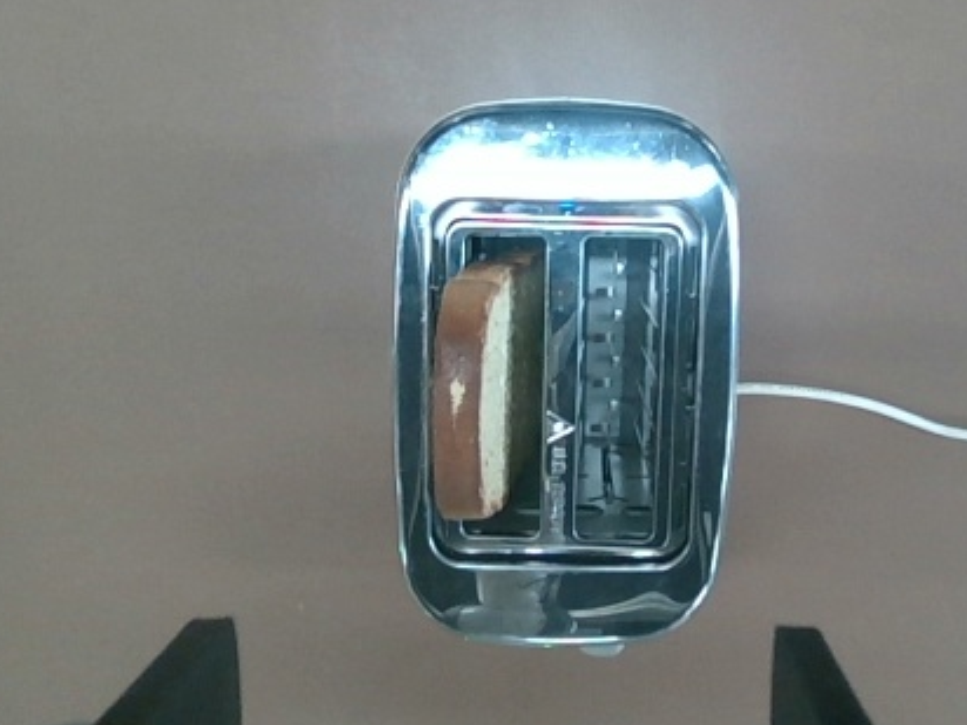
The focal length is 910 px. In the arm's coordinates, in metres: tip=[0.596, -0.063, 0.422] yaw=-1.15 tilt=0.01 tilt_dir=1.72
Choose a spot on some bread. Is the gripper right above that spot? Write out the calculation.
Bread: at (482, 388)
Where the gripper would land: (550, 386)
Gap right in the image ≈ -0.025 m
Gap up in the image ≈ 0.009 m
Image right, in the arm's axes = (cos(yaw), sin(yaw)) = (cos(-1.15), sin(-1.15)) = (0.408, -0.913)
Image up, in the arm's axes = (-sin(yaw), cos(yaw)) = (0.913, 0.408)
Move = gap right × image right + gap up × image up = -0.025 × (0.408, -0.913) + 0.009 × (0.913, 0.408) = (-0.002, 0.026) m
New position = tip + move = (0.596, -0.063) + (-0.002, 0.026) = (0.594, -0.037) m
Distance to move = √((-0.002)² + 0.026²) = 0.026 m
Lined up (within 0.02 m)? 0.026 ≥ 0.02, so no
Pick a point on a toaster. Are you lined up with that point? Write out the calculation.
Toaster: at (571, 172)
Where the gripper would land: (550, 386)
Gap right in the image ≈ 0.010 m
Gap up in the image ≈ 0.094 m
Image right, in the arm's axes = (cos(yaw), sin(yaw)) = (cos(-1.15), sin(-1.15)) = (0.408, -0.913)
Image up, in the arm's axes = (-sin(yaw), cos(yaw)) = (0.913, 0.408)
Move = gap right × image right + gap up × image up = 0.010 × (0.408, -0.913) + 0.094 × (0.913, 0.408) = (0.090, 0.029) m
New position = tip + move = (0.596, -0.063) + (0.090, 0.029) = (0.686, -0.034) m
Distance to move = √(0.090² + 0.029²) = 0.095 m
Lined up (within 0.02 m)? 0.095 ≥ 0.02, so no
